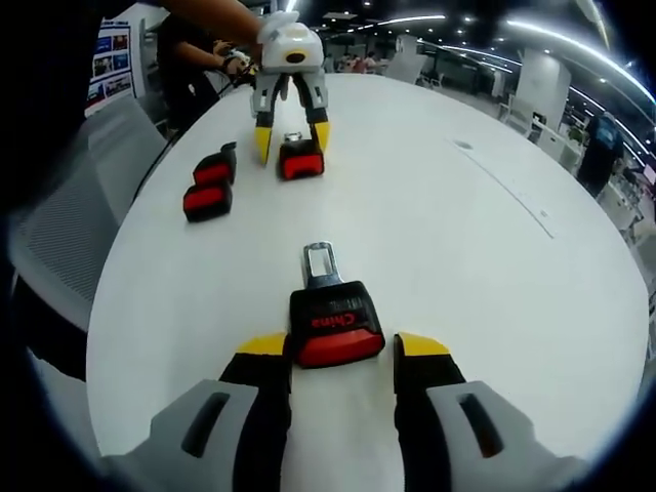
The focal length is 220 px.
Not the pixel distance, the real one: how far is point column 394, row 284 from point column 376, row 71? Use inches. Digits only.
Answer:
197.0
Between point column 326, row 305 and point column 440, row 300, which is further from where the shot was taken?
Answer:
point column 440, row 300
From this vantage point, how far off is point column 376, row 71? Use inches. Digits only.
Answer:
136.8
